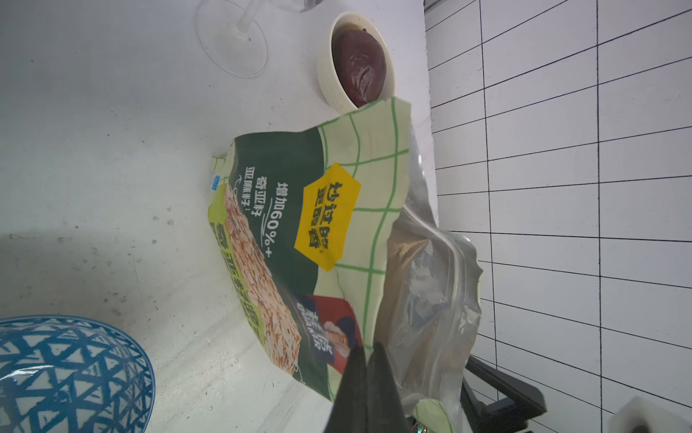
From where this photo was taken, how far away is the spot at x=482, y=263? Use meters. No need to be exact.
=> 0.53m
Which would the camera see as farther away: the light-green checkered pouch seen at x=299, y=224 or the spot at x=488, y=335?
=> the spot at x=488, y=335
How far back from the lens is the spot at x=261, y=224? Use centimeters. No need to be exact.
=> 13cm
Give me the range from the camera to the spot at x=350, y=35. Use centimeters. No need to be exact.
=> 26cm
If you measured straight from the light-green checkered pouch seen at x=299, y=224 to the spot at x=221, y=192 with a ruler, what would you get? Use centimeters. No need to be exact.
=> 11cm
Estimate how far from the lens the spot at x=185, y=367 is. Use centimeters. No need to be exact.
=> 22cm
